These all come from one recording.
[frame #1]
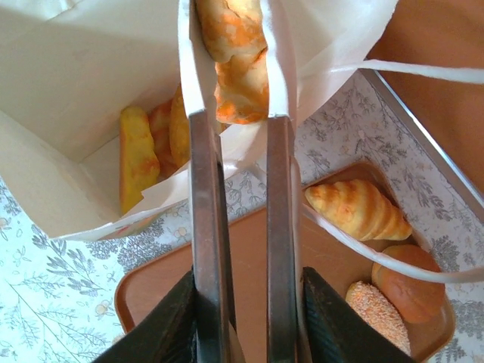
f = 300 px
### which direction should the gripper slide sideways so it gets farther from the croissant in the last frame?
left

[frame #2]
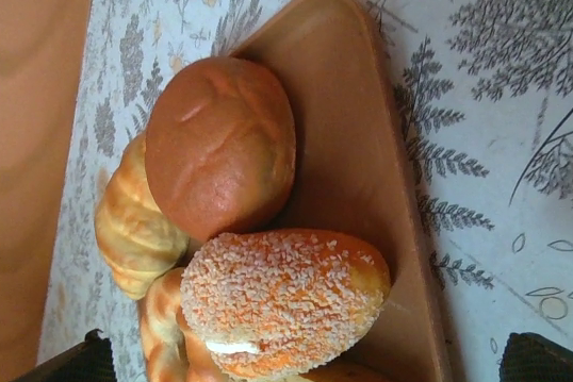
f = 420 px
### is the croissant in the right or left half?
left

